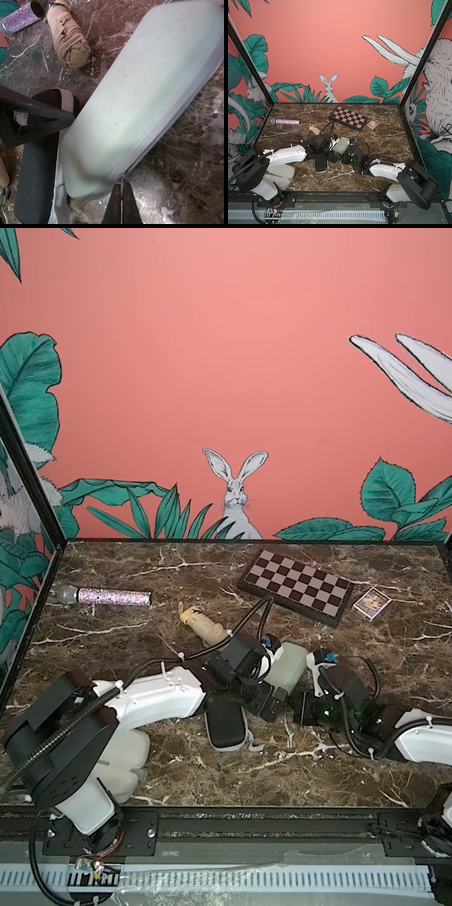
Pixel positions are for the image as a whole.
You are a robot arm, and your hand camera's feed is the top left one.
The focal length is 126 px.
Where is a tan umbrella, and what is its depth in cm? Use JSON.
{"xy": [67, 39], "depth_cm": 18.5}
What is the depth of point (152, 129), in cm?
8.6
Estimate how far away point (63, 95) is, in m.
0.179
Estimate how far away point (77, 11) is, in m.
0.256
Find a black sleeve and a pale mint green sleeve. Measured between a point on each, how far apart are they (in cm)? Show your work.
Black sleeve: pixel (38, 174), depth: about 16.0 cm
Pale mint green sleeve: pixel (137, 93), depth: about 9.1 cm
Gap across the image: about 14.5 cm
Depth gap = 16.0 - 9.1 = 6.9 cm
Straight-line distance = sqrt(gap across the image^2 + depth gap^2) = sqrt(14.5^2 + 6.9^2) = 16.1 cm
